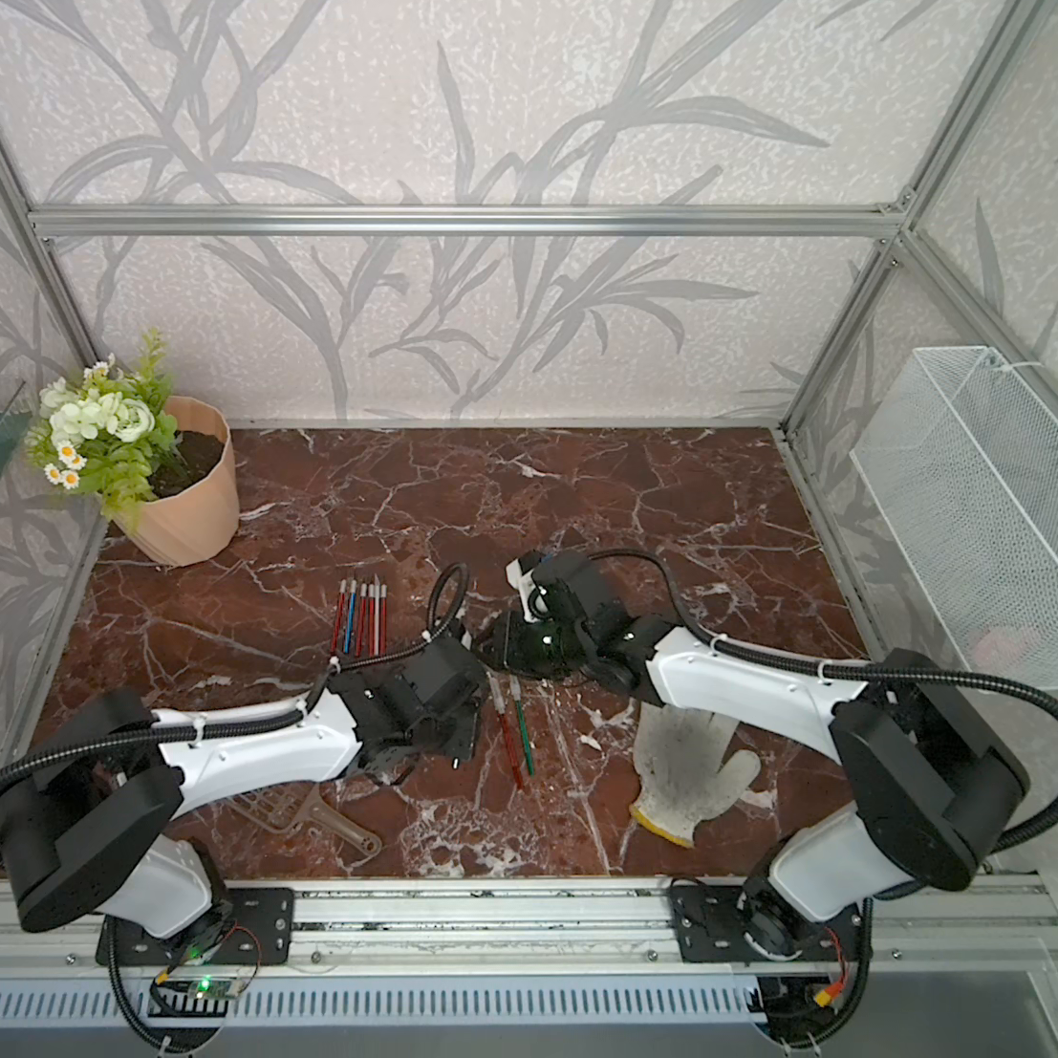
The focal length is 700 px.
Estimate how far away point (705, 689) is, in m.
0.59
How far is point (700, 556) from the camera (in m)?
1.07
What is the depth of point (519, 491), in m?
1.14
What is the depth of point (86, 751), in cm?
42.8
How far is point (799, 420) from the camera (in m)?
1.24
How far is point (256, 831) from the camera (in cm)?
81.4
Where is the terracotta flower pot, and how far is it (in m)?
(194, 512), 0.915 m
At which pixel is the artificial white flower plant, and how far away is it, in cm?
(104, 423), 80.3 cm
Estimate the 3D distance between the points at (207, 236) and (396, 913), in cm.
89.9
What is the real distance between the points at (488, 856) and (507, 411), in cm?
72.6
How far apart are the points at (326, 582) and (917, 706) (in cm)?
72.4
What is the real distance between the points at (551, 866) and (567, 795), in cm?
8.1
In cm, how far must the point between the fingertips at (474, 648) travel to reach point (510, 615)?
11.1
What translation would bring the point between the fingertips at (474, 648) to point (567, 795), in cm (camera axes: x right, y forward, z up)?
10.9, -3.3, -16.9
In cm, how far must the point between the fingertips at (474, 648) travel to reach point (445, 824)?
20.4
